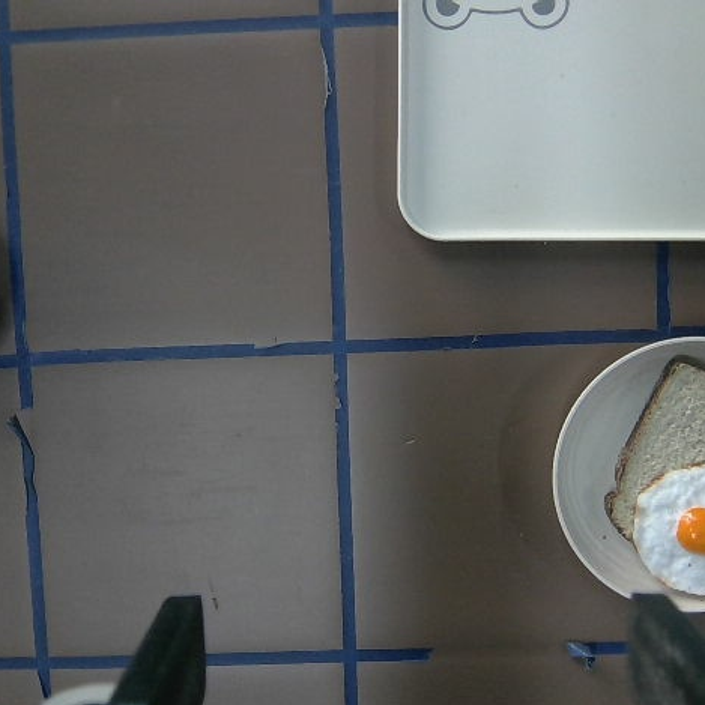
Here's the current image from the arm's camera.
Query: how far forward must the claw go to be level with the plate seen at [597, 427]
Report lengths in millimetres.
Result: 353 millimetres
Query: how far from the fried egg are the gripper tips right now
Report lengths in millimetres.
Result: 401 millimetres
Query: Work out how far left or right the plate seen at [597, 427] is from the claw. Report lengths in millimetres.
Result: Right: 162 millimetres
